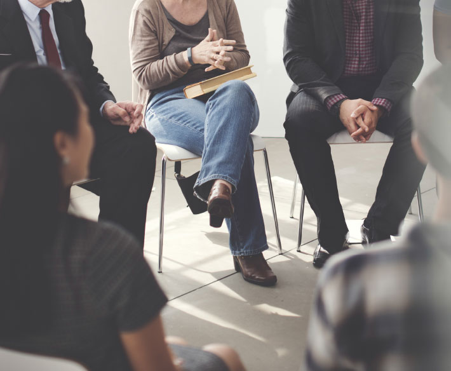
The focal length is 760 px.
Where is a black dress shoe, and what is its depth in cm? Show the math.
Position in the image: (325, 255)
Edge pixels: (313, 261), (347, 243)
Span in the image = sqrt((347 - 313)^2 + (261 - 243)^2) = 38 px
Actual span: about 14.9 cm
Distance = focal length * actual span / span in the image = 760 * 14.9 / 38 = 298.0 cm
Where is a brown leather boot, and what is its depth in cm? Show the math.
Position in the image: (219, 204)
Edge pixels: (217, 227), (221, 183)
Span in the image = sqrt((221 - 217)^2 + (227 - 183)^2) = 44 px
Actual span: about 15.0 cm
Distance = focal length * actual span / span in the image = 760 * 15.0 / 44 = 259.1 cm
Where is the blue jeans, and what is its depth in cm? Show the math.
Position in the image: (218, 150)
Edge pixels: (182, 87), (263, 249)
Span in the image = sqrt((263 - 182)^2 + (249 - 87)^2) = 181 px
Actual span: about 67.0 cm
Distance = focal length * actual span / span in the image = 760 * 67.0 / 181 = 281.3 cm
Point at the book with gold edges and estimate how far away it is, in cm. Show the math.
Position in the image: (218, 82)
Edge pixels: (185, 93), (251, 70)
Span in the image = sqrt((251 - 185)^2 + (93 - 70)^2) = 70 px
Actual span: about 27.0 cm
Distance = focal length * actual span / span in the image = 760 * 27.0 / 70 = 293.1 cm
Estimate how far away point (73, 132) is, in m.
1.675
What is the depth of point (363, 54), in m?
3.022
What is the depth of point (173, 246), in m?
3.218
